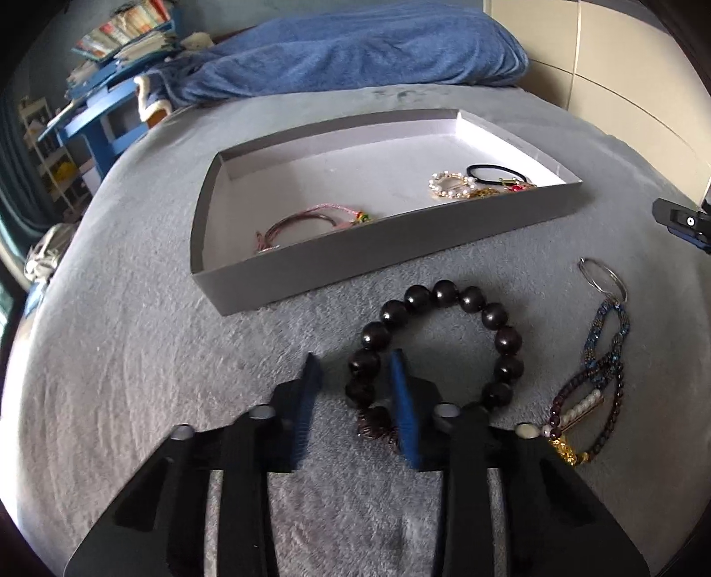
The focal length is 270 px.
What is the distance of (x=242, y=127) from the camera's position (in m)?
0.397

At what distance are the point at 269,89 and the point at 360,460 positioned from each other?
0.927 m

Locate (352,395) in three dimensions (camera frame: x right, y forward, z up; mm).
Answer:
(-1, 107, -42)

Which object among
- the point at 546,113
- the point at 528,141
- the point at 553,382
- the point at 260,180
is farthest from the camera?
the point at 546,113

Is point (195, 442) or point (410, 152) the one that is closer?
point (195, 442)

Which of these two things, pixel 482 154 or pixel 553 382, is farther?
pixel 482 154

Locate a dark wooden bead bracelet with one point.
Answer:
[445,337]

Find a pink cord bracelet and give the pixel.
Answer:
[307,222]

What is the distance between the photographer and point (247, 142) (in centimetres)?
23.1

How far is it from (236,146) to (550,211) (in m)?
0.295

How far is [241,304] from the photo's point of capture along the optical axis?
0.452 feet

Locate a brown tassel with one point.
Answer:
[376,428]

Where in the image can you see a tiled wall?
[622,67]

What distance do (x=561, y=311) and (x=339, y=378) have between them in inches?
5.25

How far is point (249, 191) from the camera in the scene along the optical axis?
228 mm

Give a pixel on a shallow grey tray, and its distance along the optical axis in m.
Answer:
(356, 262), 0.143 m

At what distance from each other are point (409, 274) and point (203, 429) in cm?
13.8

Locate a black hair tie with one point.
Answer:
(496, 172)

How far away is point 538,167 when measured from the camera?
20.3cm

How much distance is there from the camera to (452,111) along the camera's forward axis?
27.0 centimetres

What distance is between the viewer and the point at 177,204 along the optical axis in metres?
0.235

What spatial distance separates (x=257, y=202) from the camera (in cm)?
21.4

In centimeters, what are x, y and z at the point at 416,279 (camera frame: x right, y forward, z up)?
(3.4, 15.2, 0.8)
